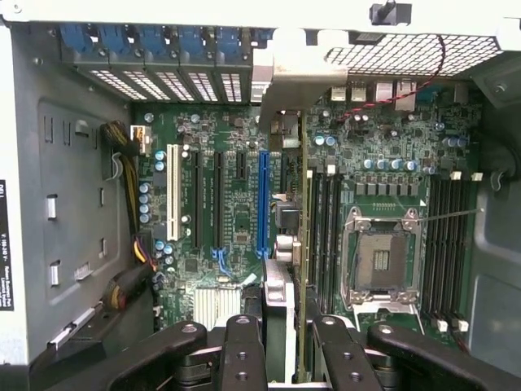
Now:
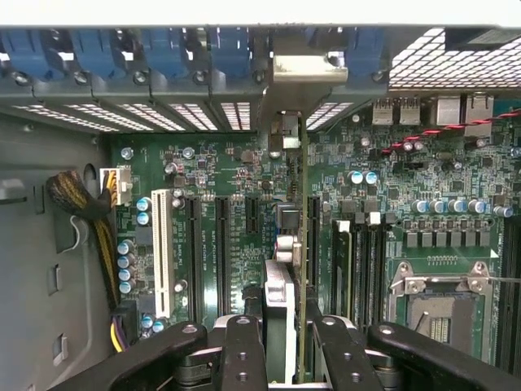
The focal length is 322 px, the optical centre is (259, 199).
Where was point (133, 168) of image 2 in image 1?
[153, 128]
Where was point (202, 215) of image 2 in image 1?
[203, 165]
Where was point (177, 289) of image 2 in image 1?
[183, 220]
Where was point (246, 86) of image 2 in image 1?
[237, 62]
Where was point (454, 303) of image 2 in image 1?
[392, 239]
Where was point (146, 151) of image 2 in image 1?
[163, 116]
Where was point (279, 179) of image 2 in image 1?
[262, 140]
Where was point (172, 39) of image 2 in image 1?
[195, 32]
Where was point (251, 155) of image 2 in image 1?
[241, 121]
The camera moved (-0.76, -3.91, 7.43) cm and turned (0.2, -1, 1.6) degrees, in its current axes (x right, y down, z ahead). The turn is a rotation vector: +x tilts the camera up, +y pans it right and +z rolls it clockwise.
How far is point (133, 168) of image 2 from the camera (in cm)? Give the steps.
Same point in image 1: (153, 128)
Lens distortion: small
Corrected for the turn = (153, 128) rotated by (-0.2, 1, -1.6) degrees = (157, 132)
Disparity in y = 132 - 168 = -36 px
Pixels from centre = 132 - 199 = -67 px
Depth = (focal length × move down - pixels from centre × move ahead) / disparity = (322 × (-3.91) - (-67) × 7.43) / (-36) = (-1259.02 - (-497.81)) / (-36) = -761.21 / (-36) = 21.1 cm
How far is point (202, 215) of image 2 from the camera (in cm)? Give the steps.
Same point in image 1: (203, 165)
Lens distortion: small
Corrected for the turn = (203, 165) rotated by (-0.2, 1, -1.6) degrees = (208, 168)
Disparity in y = 168 - 215 = -47 px
Pixels from centre = 168 - 199 = -31 px
Depth = (focal length × move down - pixels from centre × move ahead) / disparity = (322 × (-3.91) - (-31) × 7.43) / (-47) = (-1259.02 - (-230.33)) / (-47) = -1028.69 / (-47) = 21.9 cm
